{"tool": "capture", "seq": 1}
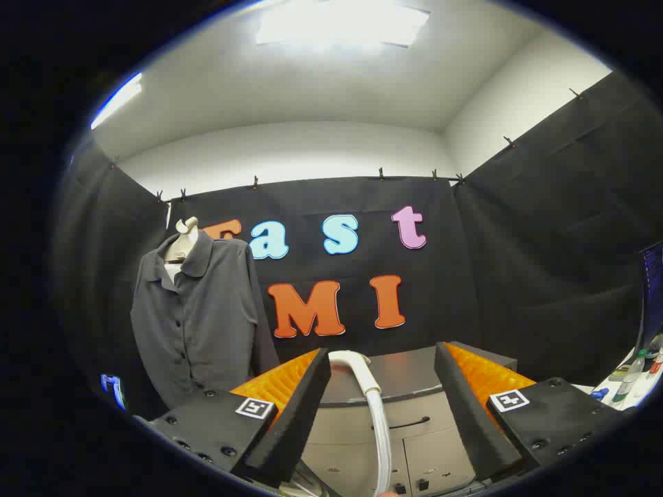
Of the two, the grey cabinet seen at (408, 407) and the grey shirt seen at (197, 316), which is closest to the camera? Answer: grey cabinet
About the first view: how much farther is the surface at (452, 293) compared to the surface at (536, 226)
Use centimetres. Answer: 41.3
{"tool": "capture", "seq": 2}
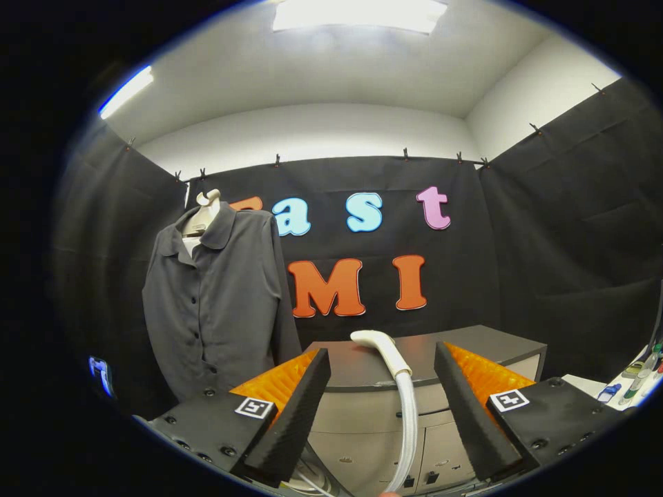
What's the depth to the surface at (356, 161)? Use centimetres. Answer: 134.0
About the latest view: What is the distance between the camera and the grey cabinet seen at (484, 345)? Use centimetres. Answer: 38.2
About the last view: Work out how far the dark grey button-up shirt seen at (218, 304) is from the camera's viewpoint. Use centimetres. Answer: 47.7
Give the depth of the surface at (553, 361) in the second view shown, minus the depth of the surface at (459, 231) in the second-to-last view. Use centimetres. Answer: -73.2
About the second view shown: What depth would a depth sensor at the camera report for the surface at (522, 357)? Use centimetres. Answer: 26.7
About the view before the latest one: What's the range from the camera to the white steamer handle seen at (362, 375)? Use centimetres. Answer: 39.4
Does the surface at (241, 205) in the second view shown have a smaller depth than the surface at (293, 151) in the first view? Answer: Yes
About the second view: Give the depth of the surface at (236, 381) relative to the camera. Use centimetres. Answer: 41.1
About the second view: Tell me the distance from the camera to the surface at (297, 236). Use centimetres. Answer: 122.0
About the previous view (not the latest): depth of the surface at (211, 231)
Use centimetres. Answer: 130.5
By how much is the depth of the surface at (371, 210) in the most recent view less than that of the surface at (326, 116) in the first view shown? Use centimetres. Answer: 110.5
